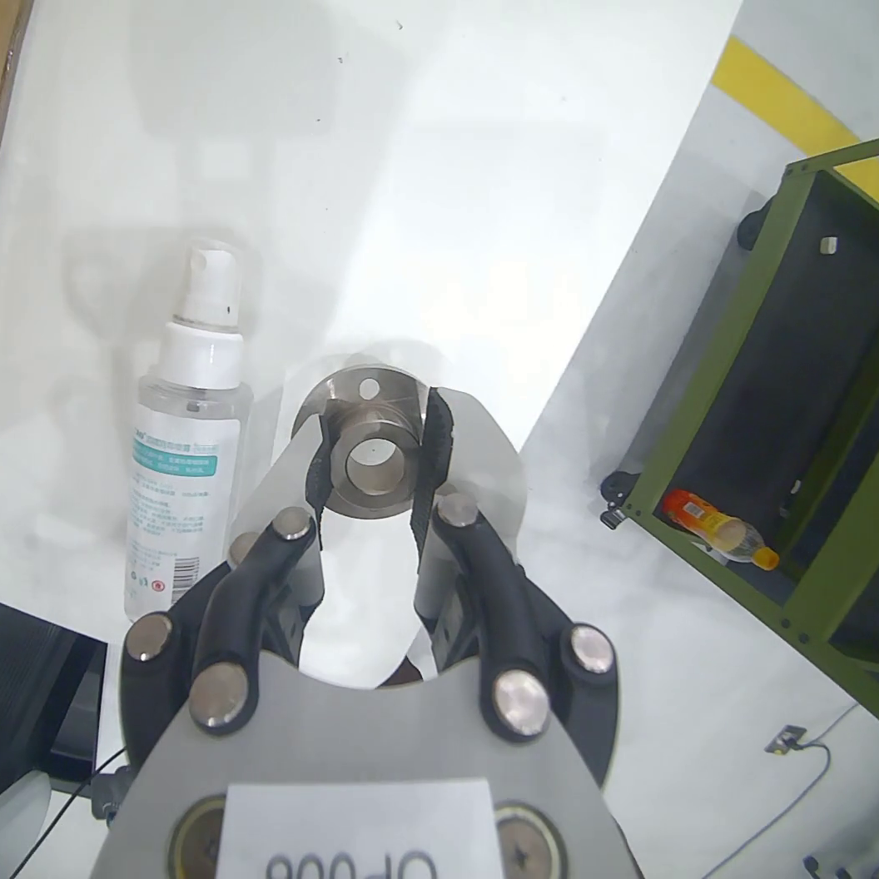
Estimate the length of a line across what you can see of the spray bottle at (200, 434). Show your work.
Physical size ~ 3.4 cm
Endpoints: (135, 424), (238, 441)
Size in pixels = sqrt((238 - 135)**2 + (441 - 424)**2) = 104 px
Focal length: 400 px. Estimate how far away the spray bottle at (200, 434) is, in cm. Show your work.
Depth = focal length * physical size / size in pixels = 400 * 3.4 / 104 = 13.1 cm
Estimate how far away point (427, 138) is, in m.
0.136
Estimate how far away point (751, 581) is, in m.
0.548
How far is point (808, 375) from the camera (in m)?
0.623
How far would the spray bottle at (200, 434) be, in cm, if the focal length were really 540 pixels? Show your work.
Depth = focal length * physical size / size in pixels = 540 * 3.4 / 104 = 17.7 cm
